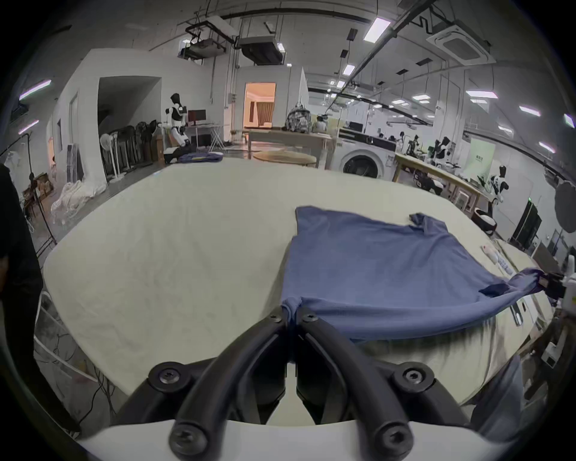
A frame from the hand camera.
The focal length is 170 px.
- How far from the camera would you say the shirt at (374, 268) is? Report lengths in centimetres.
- About 34.4 centimetres.
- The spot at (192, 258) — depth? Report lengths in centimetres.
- About 30.5 centimetres.
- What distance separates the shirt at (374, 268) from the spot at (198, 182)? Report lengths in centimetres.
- About 66.9 centimetres.
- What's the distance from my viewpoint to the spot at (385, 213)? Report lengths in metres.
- About 0.570 metres.
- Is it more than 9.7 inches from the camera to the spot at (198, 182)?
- Yep.
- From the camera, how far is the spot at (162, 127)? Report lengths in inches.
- About 95.1 inches.
